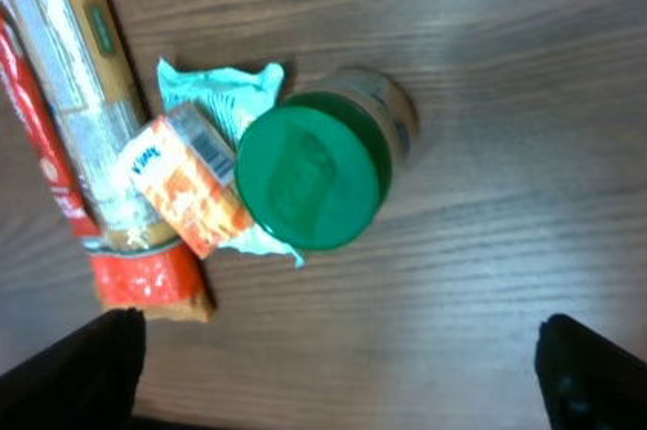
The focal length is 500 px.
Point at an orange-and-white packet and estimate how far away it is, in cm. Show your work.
Position in the image: (177, 163)
Edges: (146, 127), (242, 231)
Apparent span = √((242 − 146)² + (231 − 127)²) = 142 px
Actual span ≈ 7.2 cm
Distance from the camera = focal length × actual span / apparent span = 500 × 7.2 / 142 = 25.4 cm
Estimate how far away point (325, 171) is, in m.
0.203
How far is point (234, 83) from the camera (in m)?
0.272
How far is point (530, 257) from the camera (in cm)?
27.4
